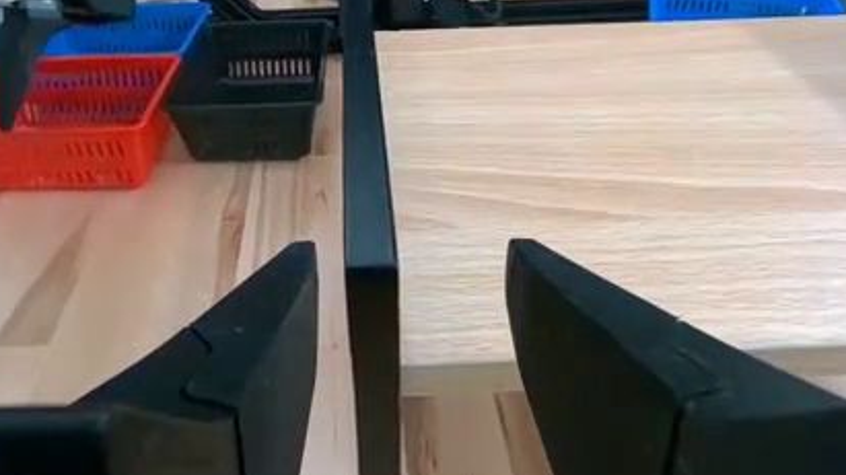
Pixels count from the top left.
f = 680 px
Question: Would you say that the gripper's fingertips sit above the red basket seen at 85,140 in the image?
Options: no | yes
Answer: no

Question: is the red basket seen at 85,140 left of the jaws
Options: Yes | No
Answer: Yes

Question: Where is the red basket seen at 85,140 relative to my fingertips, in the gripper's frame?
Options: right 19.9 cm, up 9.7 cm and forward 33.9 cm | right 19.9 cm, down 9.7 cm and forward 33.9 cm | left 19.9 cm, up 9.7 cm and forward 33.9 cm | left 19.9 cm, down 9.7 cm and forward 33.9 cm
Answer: left 19.9 cm, down 9.7 cm and forward 33.9 cm

